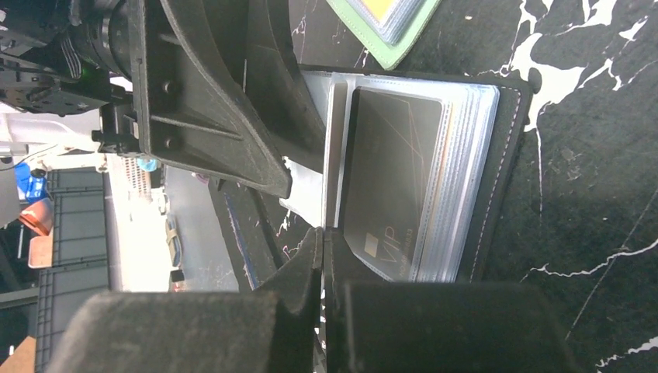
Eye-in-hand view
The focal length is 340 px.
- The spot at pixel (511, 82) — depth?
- 13.1cm
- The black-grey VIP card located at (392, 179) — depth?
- 15.6cm
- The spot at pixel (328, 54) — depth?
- 23.6cm
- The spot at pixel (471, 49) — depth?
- 14.5cm
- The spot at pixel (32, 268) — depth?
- 203.9cm
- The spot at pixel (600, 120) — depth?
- 10.9cm
